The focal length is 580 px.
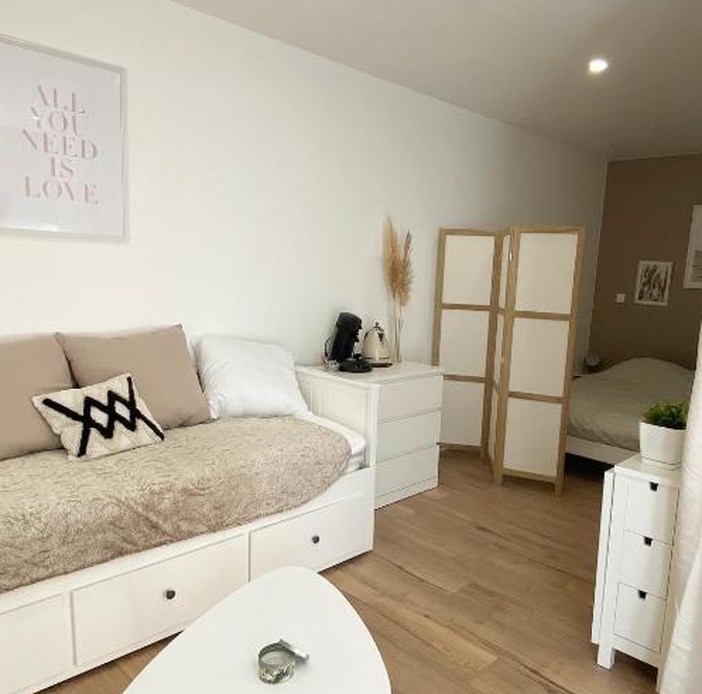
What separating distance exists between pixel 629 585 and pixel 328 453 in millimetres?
1195

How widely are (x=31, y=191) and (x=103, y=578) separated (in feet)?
4.82

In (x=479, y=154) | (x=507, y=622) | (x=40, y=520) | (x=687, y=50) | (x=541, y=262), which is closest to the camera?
(x=40, y=520)

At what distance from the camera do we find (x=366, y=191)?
11.3 feet

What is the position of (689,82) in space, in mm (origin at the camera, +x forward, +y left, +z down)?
(3015, -1845, -1429)

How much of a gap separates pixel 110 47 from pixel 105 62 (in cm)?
7

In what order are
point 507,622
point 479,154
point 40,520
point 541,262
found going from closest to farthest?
point 40,520
point 507,622
point 541,262
point 479,154

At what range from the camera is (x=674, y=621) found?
4.85 feet

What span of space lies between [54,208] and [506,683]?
93.6 inches

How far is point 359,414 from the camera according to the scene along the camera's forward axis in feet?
8.71

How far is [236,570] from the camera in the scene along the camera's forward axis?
6.91 ft

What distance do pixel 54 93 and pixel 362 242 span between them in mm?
1672

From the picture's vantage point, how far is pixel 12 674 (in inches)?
66.0

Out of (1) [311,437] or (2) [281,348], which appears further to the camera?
(2) [281,348]

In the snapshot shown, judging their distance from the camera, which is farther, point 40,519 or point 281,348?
point 281,348

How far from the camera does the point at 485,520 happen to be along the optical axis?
2940mm

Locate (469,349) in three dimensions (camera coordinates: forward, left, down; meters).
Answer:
(3.84, -0.82, 0.02)

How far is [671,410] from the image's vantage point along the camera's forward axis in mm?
1800

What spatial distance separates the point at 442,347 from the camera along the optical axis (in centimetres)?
392

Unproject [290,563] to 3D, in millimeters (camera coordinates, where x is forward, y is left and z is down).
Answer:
(2288, 231, 860)

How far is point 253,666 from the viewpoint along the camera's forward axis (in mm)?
1241

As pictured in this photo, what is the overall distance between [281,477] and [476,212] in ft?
8.91

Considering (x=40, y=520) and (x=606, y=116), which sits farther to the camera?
(x=606, y=116)
